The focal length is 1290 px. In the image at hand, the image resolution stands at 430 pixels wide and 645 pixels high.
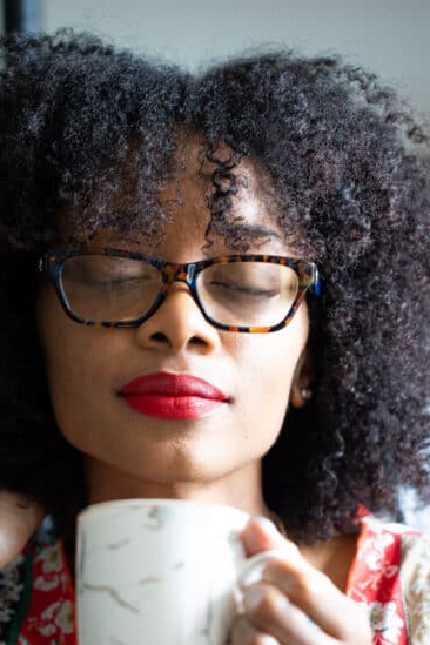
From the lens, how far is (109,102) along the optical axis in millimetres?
889

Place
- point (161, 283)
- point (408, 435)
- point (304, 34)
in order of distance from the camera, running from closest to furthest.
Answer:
point (161, 283) → point (408, 435) → point (304, 34)

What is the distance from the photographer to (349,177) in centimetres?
92

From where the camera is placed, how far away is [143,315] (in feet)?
2.72

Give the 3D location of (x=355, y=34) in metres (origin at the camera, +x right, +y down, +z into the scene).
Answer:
(0.15, -0.31, 1.42)

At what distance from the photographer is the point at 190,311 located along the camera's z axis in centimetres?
82

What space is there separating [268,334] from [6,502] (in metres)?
0.26

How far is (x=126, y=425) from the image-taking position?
829 millimetres

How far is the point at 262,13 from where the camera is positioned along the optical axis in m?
1.42

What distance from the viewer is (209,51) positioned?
1394mm

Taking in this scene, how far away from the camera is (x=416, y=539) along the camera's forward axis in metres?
0.99

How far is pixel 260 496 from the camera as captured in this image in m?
0.97

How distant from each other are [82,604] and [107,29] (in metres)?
0.91

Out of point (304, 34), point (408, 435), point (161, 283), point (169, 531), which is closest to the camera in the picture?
point (169, 531)

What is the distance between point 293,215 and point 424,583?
0.29 metres

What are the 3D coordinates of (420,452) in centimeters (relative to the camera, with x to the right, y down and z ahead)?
(17, 11, 104)

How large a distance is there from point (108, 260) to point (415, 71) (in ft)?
2.28

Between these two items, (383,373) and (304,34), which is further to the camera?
(304,34)

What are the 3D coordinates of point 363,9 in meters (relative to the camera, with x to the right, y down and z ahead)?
(0.16, -0.34, 1.43)

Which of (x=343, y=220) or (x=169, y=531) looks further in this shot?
(x=343, y=220)

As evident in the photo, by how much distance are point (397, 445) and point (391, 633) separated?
159 mm

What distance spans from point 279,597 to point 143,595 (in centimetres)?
6
